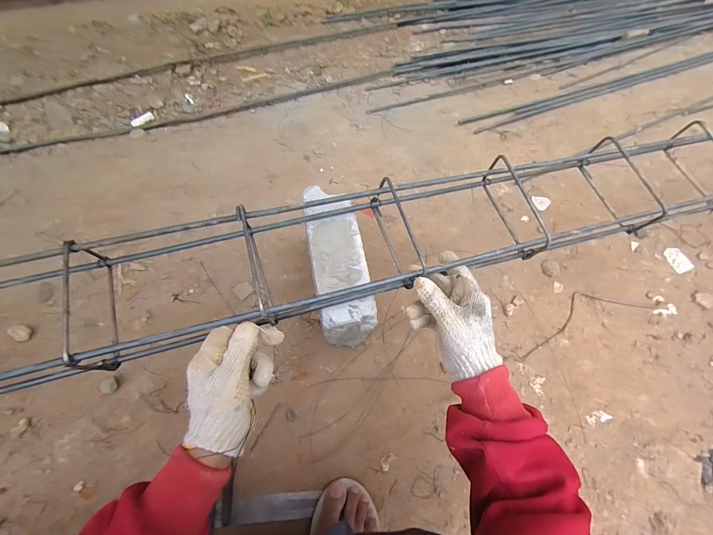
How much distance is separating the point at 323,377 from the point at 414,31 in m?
1.060

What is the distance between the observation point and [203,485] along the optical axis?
274 millimetres

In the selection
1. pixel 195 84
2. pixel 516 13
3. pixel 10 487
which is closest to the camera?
pixel 10 487

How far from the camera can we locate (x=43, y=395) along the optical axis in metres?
0.521

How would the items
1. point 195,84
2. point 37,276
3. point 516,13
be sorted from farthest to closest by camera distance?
1. point 516,13
2. point 195,84
3. point 37,276

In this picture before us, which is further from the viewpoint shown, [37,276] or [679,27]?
[679,27]

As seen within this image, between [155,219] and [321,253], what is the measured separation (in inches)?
17.35

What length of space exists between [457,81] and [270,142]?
0.562 m

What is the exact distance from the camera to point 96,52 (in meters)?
0.757

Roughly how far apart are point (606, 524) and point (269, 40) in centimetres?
129.8

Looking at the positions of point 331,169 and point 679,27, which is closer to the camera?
point 331,169

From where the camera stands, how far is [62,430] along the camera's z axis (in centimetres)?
51.3

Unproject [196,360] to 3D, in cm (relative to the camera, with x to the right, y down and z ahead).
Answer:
(-16.5, 9.6, 31.8)

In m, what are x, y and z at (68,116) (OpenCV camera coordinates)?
(-0.644, -0.337, 0.688)

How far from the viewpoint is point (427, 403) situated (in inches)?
21.36

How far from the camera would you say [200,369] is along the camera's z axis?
1.026 feet

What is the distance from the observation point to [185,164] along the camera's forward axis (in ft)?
2.253

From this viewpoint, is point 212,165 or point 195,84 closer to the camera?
point 212,165

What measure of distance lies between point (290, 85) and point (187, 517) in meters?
0.910

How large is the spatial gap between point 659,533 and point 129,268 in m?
1.037

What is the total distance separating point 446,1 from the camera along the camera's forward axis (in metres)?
1.046

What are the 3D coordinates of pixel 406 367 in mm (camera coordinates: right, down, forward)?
(95, 189, 578)

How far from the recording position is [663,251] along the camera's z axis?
0.702m
